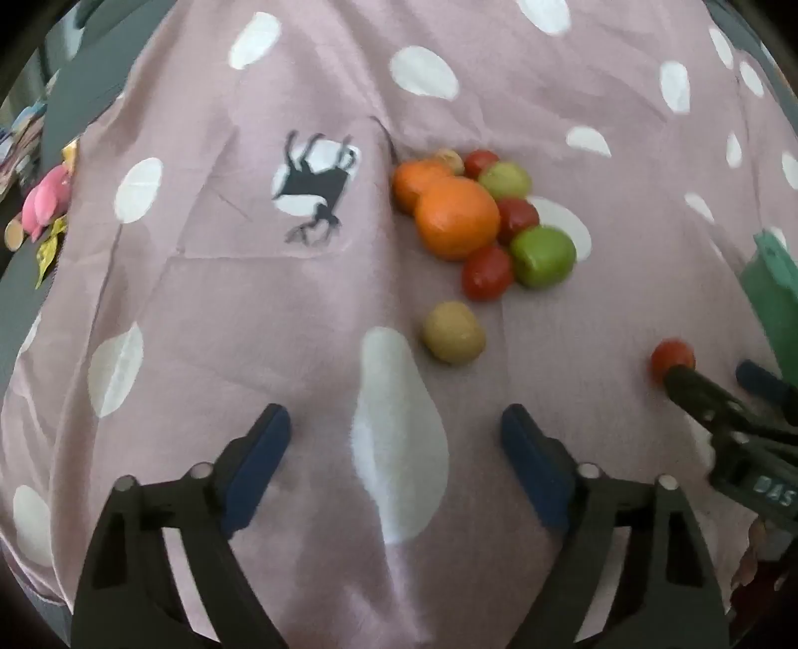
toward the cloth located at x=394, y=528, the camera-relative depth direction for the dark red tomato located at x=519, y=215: closer
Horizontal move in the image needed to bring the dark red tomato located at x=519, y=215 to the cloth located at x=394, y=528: left.
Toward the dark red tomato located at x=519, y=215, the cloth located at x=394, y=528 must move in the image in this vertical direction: up.
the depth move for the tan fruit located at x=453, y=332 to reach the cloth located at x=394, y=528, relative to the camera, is closer
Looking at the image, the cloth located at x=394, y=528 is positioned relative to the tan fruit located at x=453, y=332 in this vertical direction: down.
